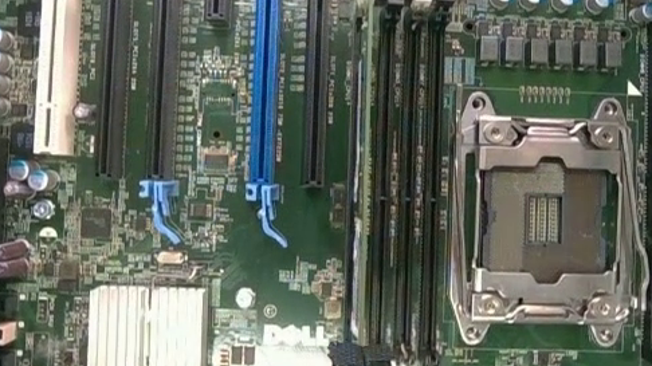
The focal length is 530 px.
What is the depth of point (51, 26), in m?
0.203
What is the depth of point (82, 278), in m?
0.215
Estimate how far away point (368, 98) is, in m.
0.192
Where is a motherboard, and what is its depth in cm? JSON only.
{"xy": [395, 103], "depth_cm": 21.9}
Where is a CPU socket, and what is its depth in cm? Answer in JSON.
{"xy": [544, 215], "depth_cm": 21.8}
